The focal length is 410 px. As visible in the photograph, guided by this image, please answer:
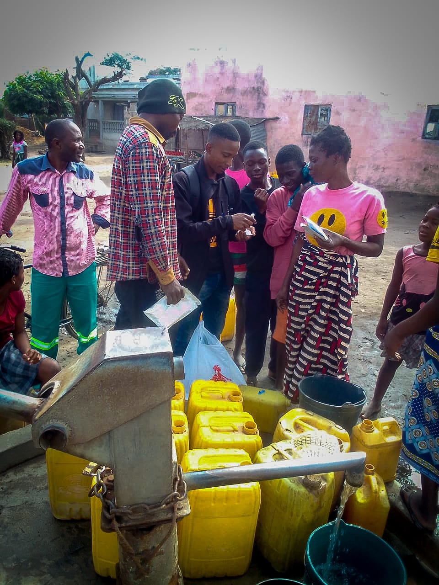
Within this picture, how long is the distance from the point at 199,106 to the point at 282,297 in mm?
18269

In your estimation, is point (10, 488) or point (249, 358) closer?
point (10, 488)

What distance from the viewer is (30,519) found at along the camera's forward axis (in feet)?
6.68

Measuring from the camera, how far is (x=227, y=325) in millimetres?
4207

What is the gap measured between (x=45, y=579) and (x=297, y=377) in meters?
1.76

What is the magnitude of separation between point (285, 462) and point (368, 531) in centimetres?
84

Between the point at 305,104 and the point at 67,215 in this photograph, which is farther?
the point at 305,104

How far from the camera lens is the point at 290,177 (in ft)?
9.92

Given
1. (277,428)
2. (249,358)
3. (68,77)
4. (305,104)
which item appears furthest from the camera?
(68,77)

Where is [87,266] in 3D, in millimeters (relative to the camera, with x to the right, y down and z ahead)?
(-1014, -201, 3117)

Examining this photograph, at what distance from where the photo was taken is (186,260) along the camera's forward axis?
2.94 metres

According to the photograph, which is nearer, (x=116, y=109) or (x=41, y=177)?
(x=41, y=177)

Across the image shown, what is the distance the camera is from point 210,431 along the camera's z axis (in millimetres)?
2021

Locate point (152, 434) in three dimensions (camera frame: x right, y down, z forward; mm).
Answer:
(-171, 365, 1047)

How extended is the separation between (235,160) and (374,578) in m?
3.35

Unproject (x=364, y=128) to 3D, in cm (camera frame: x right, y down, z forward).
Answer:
(540, -609, 1513)

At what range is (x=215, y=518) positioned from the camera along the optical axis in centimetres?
171

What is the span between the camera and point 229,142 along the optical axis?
2713 mm

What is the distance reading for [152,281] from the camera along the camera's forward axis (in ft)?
8.50

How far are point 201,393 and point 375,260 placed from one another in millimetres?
6309

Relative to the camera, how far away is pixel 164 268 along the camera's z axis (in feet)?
7.96

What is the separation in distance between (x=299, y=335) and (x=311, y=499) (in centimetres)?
116

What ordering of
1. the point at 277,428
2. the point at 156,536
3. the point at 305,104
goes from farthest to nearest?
the point at 305,104, the point at 277,428, the point at 156,536
